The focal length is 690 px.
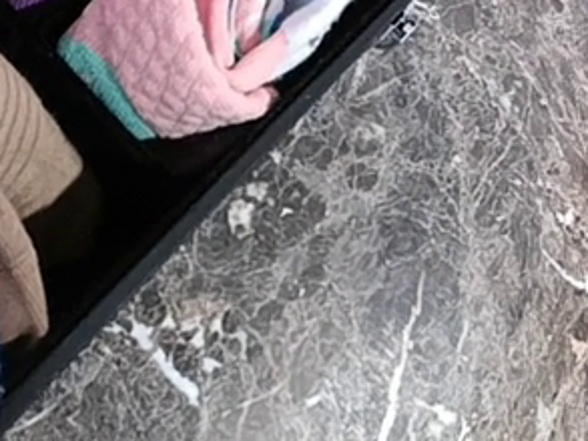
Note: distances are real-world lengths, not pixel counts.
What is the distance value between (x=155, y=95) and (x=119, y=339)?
97 millimetres

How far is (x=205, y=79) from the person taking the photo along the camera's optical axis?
7.55 inches

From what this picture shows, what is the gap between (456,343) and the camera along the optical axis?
328mm

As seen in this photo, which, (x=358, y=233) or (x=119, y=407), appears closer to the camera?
(x=119, y=407)

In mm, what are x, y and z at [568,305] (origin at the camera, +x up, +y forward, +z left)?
(-49, 382, -162)

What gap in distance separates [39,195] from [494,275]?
0.24 m

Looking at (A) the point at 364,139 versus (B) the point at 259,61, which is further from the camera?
(A) the point at 364,139

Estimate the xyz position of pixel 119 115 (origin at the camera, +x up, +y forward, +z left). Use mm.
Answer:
(34, 212, 55)

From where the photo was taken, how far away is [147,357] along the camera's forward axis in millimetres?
250

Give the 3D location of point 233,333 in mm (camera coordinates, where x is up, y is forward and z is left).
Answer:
(-45, 270, 24)

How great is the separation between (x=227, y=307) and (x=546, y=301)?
0.648 ft

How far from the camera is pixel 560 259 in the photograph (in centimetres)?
38.9

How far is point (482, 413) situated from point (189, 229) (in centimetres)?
20.6

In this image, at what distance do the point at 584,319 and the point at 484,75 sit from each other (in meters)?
0.16

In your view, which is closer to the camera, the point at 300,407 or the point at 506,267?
the point at 300,407

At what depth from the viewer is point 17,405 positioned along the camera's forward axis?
153mm

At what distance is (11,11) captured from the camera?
7.77 inches

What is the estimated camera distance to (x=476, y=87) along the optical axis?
15.45 inches

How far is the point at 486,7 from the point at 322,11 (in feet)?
0.83

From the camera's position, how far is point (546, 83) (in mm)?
433

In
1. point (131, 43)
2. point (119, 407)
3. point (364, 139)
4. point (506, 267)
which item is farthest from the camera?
point (506, 267)

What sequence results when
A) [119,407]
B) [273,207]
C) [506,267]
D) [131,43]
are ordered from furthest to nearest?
[506,267] > [273,207] > [119,407] > [131,43]

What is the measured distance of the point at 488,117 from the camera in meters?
0.39
